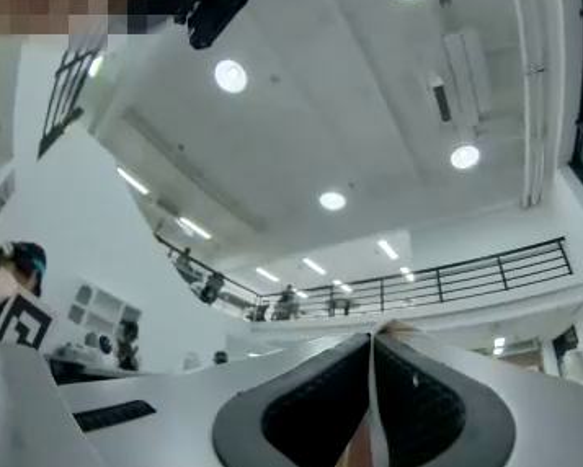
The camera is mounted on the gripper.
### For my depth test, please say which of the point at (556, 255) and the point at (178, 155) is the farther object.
The point at (178, 155).

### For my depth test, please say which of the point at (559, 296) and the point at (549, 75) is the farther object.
The point at (559, 296).

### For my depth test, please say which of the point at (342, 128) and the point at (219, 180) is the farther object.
The point at (219, 180).

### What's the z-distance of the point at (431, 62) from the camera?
2.73 m.

